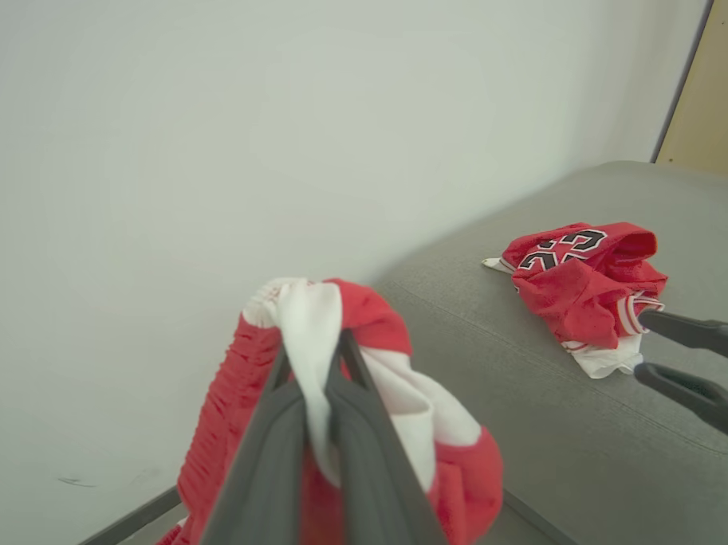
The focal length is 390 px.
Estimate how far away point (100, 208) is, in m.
0.419
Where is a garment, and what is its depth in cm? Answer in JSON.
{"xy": [586, 280], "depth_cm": 44.3}
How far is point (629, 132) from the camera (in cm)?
132.9
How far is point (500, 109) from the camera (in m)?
0.792
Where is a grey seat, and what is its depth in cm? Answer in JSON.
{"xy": [629, 479], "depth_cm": 42.6}
